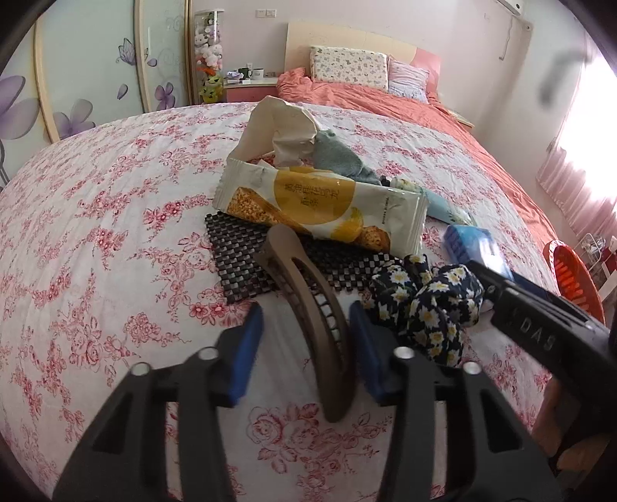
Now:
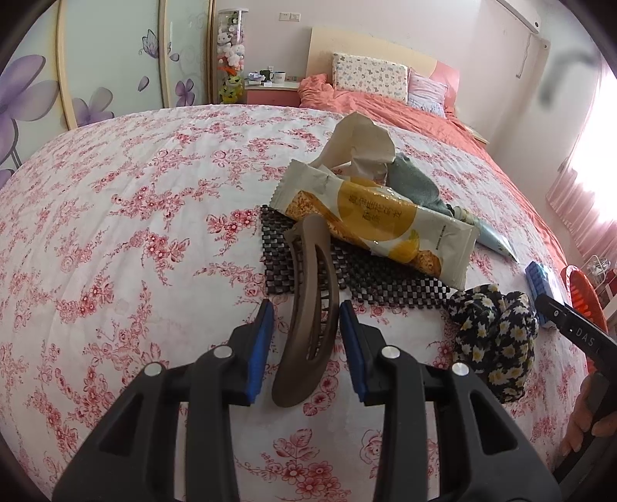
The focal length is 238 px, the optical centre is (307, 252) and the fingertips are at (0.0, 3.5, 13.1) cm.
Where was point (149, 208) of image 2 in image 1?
[103, 208]
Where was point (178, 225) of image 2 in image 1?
[122, 220]
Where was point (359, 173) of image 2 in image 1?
[282, 156]
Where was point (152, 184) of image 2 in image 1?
[109, 187]
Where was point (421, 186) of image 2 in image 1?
[340, 159]
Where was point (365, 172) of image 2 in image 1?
[290, 154]
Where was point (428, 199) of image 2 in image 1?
[347, 170]
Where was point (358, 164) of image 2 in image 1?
[280, 147]
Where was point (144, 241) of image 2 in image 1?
[96, 236]
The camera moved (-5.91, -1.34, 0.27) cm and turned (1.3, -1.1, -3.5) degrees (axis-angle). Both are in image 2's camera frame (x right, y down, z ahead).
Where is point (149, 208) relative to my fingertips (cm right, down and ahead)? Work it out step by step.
Match in image 1: (103, 208)
Lens distortion: too large to triangulate
Depth ≈ 16.9 cm
Right of the camera ≈ -13.6 cm
Down from the camera ≈ -3.8 cm
Offset = (right, down, depth) - fingertips = (-13.6, -3.8, 16.9) - (0.0, 3.5, 13.1) = (-13.6, -7.3, 3.8) cm
If I closed now, would that point be between the fingertips? no
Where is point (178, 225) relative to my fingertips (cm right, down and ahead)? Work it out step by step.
Match in image 1: (122, 220)
Lens distortion: too large to triangulate
Depth ≈ 16.1 cm
Right of the camera ≈ -9.8 cm
Down from the camera ≈ -2.1 cm
Offset = (right, down, depth) - fingertips = (-9.8, -2.1, 16.1) - (0.0, 3.5, 13.1) = (-9.8, -5.6, 3.0) cm
If I closed now, would that point be between the fingertips? no
